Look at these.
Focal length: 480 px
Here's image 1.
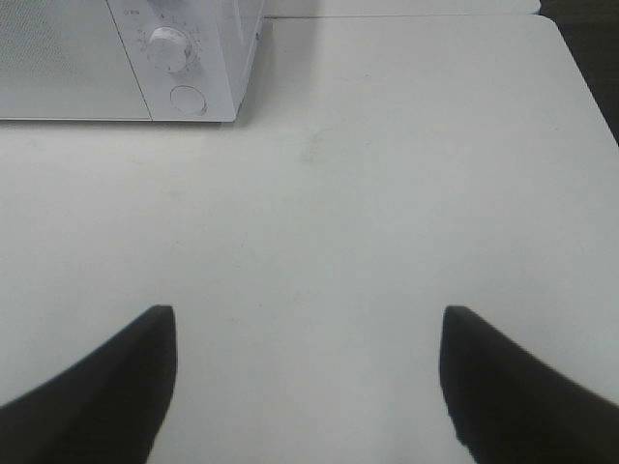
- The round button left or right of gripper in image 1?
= left
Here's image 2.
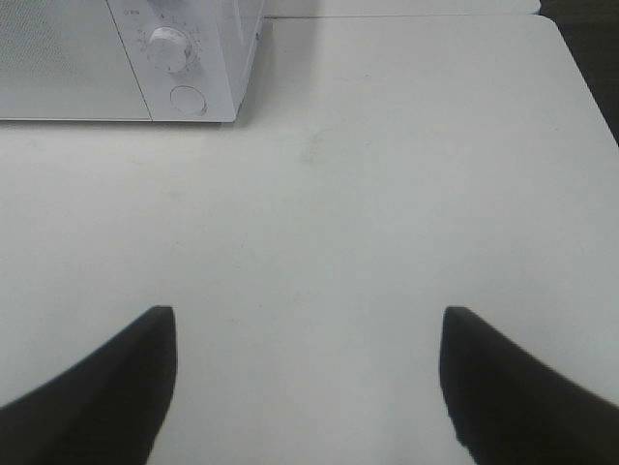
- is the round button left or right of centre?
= left
